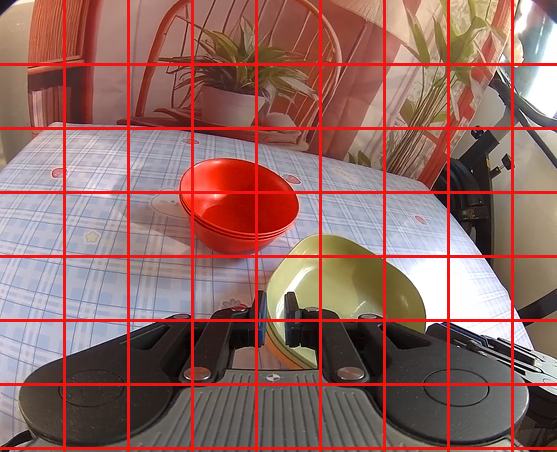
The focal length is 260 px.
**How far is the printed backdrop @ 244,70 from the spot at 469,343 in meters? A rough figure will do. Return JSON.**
{"result_m": 0.57}

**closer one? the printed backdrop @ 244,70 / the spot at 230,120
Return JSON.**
{"result": "printed backdrop @ 244,70"}

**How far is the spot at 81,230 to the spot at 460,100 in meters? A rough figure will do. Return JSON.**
{"result_m": 0.94}

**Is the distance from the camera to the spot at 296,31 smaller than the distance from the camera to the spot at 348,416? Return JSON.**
{"result": false}

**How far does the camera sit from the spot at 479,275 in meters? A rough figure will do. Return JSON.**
{"result_m": 0.39}

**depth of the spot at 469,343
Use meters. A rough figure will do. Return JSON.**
{"result_m": 0.14}

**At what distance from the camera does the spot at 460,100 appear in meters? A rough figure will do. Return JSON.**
{"result_m": 0.56}

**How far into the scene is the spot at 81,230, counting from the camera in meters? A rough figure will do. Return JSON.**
{"result_m": 0.22}

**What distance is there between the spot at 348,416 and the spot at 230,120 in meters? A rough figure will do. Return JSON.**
{"result_m": 0.59}

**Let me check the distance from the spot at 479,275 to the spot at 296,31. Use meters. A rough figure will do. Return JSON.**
{"result_m": 0.62}

